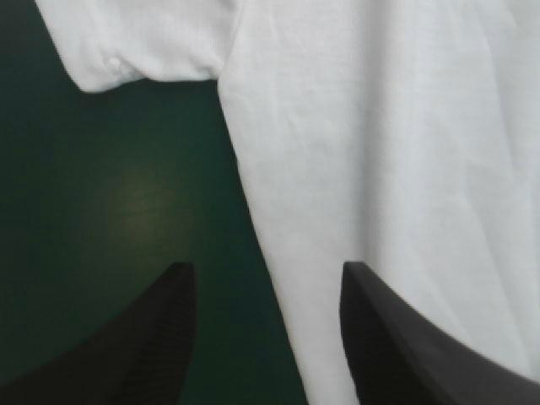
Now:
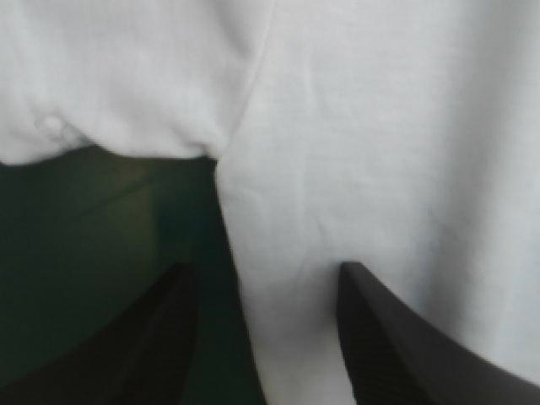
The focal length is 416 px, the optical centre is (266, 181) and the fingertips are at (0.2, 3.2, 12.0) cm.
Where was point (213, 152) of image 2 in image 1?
[215, 72]
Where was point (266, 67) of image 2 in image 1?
[245, 14]
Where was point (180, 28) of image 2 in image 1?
out of view
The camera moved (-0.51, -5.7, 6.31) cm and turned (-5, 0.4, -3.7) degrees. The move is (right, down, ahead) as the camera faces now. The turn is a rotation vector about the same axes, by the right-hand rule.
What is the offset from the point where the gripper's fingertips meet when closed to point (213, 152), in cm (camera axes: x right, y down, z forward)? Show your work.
Same point in image 1: (215, 72)
Lens distortion: small
Corrected for the turn = (215, 72) rotated by (5, -0.4, 3.7) degrees = (219, 29)
Shift in y = 29 − 152 = -123 px
Pixels from centre = 29 − 181 = -152 px
Depth = (focal length × move down − pixels from centre × move ahead) / shift = (416 × (-5.7) − (-152) × 6.31) / (-123) = (-2371.2 − (-959.12)) / (-123) = -1412.08 / (-123) = 11.5 cm
Right of the camera = (x − centre x) × depth / focal length = (213 − 266) × 11.5 / 416 = -1.5 cm
Down from the camera = (y − centre y) × depth / focal length = (152 − 181) × 11.5 / 416 = -0.8 cm
From the fingertips = (right, down, depth) − fingertips = (-1.5, -0.8, 11.5) − (0.2, 3.2, 12.0) = (-1.7, -4.0, -0.5) cm
Would the fingertips close on that exact spot? no
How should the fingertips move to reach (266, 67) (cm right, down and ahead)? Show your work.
Same point in image 1: (245, 14)
Lens distortion: small
Corrected for the turn = (245, 14) rotated by (5, -0.4, 3.7) degrees = (254, -31)
Shift in y = -31 − 67 = -98 px
Pixels from centre = -31 − 181 = -212 px
Depth = (focal length × move down − pixels from centre × move ahead) / shift = (416 × (-5.7) − (-212) × 6.31) / (-98) = (-2371.2 − (-1337.72)) / (-98) = -1033.48 / (-98) = 10.5 cm
Right of the camera = (x − centre x) × depth / focal length = (266 − 266) × 10.5 / 416 = 0.0 cm
Down from the camera = (y − centre y) × depth / focal length = (67 − 181) × 10.5 / 416 = -2.9 cm
From the fingertips = (right, down, depth) − fingertips = (0.0, -2.9, 10.5) − (0.2, 3.2, 12.0) = (-0.2, -6.1, -1.5) cm
Would the fingertips close on that exact spot? no
